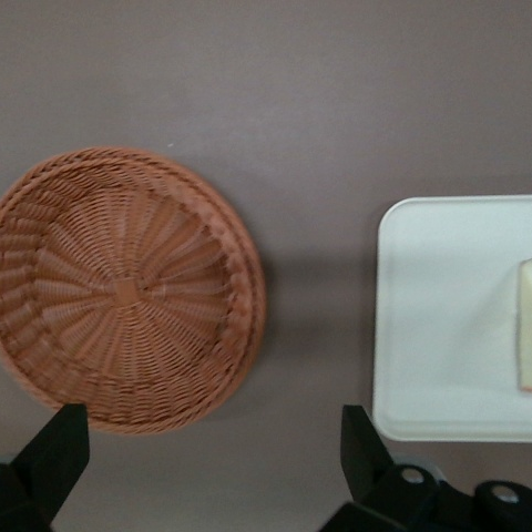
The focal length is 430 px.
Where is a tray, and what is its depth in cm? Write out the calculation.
Location: (450, 252)
Endpoints: (487, 196), (487, 440)
Size in the image = 440 - 196 = 244 px
Physical size ≈ 26.7 cm
Depth = focal length × physical size / size in the image = 430 × 26.7 / 244 = 47.1 cm
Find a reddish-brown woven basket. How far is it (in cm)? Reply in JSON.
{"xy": [120, 279], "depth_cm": 45.8}
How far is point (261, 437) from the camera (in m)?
0.498
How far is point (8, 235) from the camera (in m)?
0.427
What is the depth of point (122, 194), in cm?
44.0
